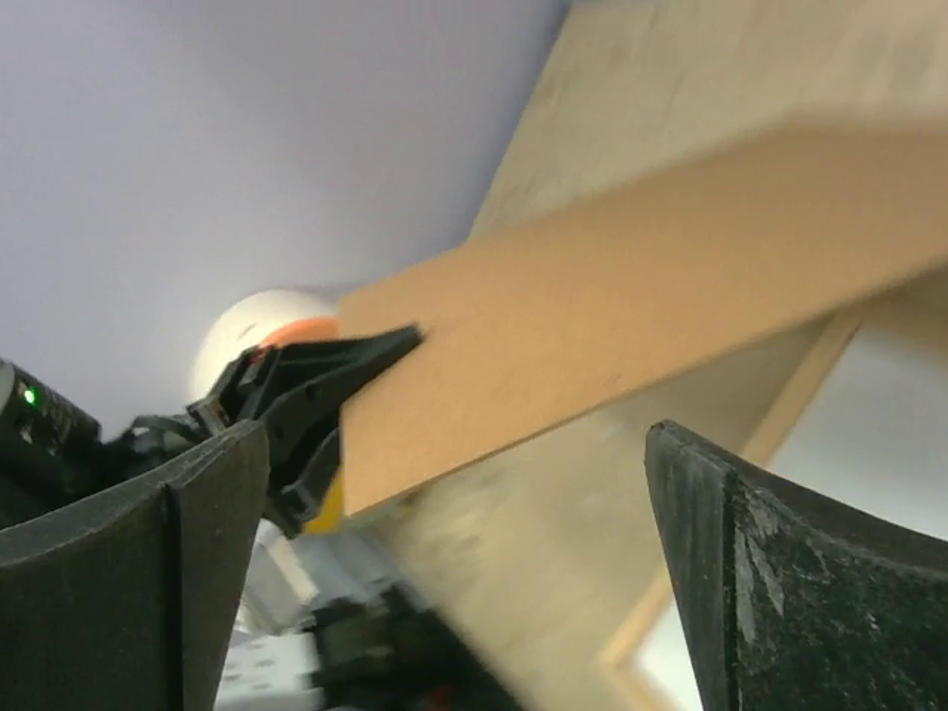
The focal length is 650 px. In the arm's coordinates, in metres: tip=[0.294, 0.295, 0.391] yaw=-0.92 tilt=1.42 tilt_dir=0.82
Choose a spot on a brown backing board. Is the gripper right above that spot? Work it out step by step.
Brown backing board: pixel (575, 307)
Where the gripper would land: (934, 573)
Offset right in the picture ~ -0.059 m
Offset up in the picture ~ 0.110 m
Picture right, in the arm's axes = (cos(yaw), sin(yaw)) = (cos(-0.92), sin(-0.92)) = (0.606, -0.796)
Picture up, in the arm's axes = (-sin(yaw), cos(yaw)) = (0.796, 0.606)
Move = offset right * picture right + offset up * picture up = -0.059 * (0.606, -0.796) + 0.110 * (0.796, 0.606) = (0.052, 0.114) m
Goal = tip + move = (0.294, 0.295) + (0.052, 0.114) = (0.346, 0.409) m
Length of the move = sqrt(0.052**2 + 0.114**2) = 0.125 m
Lined up (within 0.02 m)? 0.125 >= 0.02, so no
